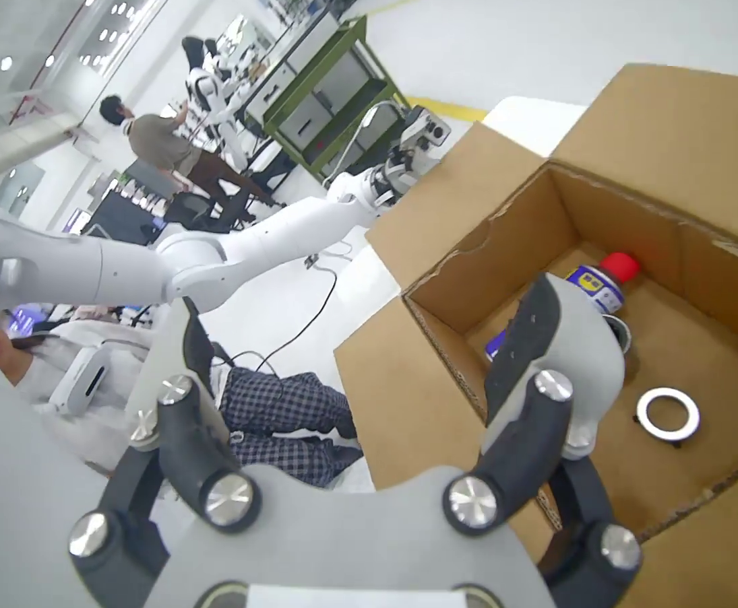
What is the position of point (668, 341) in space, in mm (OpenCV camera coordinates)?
(324, 42, 333)

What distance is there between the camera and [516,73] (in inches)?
63.71

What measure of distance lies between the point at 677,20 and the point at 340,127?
1.619m

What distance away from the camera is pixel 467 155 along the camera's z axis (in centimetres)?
43.8

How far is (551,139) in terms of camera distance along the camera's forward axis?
1.801 ft

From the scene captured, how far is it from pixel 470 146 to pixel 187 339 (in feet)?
1.521

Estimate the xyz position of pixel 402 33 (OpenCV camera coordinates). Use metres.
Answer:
(0.319, -2.656, 2.852)

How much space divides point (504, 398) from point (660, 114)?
1.142ft

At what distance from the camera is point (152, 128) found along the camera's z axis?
2139mm

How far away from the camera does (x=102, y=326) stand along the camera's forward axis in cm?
83.0

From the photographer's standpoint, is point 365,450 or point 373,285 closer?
point 365,450

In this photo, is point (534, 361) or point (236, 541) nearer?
point (236, 541)

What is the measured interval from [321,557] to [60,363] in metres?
0.992

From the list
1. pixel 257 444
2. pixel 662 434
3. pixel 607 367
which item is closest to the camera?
pixel 607 367

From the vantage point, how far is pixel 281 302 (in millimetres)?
2079

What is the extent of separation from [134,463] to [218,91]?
10.147 ft

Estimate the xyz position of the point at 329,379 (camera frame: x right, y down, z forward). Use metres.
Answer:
(-0.189, 0.340, 1.500)

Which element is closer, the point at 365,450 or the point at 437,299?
the point at 365,450

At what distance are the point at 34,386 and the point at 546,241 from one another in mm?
1072

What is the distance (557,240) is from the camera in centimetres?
43.9

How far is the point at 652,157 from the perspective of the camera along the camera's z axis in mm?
258

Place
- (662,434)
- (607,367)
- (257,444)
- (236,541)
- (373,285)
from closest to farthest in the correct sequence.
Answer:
(236,541) < (607,367) < (662,434) < (373,285) < (257,444)

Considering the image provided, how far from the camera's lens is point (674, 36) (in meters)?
1.106
